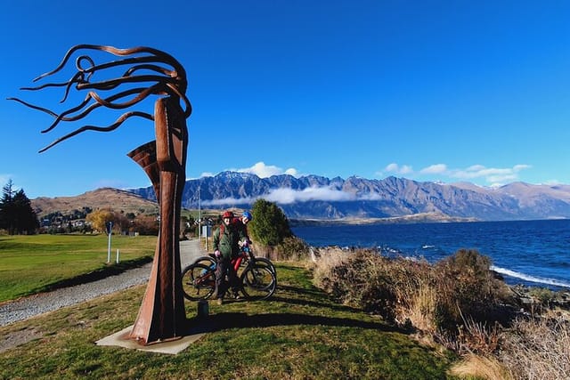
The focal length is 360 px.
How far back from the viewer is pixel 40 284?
14.6 metres

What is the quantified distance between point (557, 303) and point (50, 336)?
22.6 meters

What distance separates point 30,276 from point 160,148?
45.4ft

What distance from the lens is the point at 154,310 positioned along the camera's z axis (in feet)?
21.3

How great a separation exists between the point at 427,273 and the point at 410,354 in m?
4.80

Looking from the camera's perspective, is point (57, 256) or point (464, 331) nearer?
point (464, 331)

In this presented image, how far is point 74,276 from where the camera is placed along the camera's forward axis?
16.2m

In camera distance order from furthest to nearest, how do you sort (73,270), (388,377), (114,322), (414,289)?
(73,270)
(414,289)
(114,322)
(388,377)

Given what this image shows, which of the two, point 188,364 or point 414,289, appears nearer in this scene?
point 188,364

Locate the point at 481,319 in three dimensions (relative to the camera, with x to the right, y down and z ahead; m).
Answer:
(5.53, 3.66, 10.05)

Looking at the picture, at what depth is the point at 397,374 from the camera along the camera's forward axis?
18.1 feet

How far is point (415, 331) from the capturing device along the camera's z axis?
8125 millimetres

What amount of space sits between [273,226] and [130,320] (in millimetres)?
14717

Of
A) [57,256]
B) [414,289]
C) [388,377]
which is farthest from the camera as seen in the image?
[57,256]

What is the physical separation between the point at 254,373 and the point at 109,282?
510 inches

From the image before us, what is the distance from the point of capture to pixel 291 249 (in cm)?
2161

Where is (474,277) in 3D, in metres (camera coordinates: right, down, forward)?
(6.08, 2.81, 11.46)

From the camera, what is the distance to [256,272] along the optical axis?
1023 cm

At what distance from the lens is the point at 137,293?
11844 mm

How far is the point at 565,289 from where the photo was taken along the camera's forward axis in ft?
83.9

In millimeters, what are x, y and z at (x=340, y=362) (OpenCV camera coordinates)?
(885, 2746, 5668)

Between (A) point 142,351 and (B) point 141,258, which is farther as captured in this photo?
(B) point 141,258

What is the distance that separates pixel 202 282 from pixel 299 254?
1247 cm
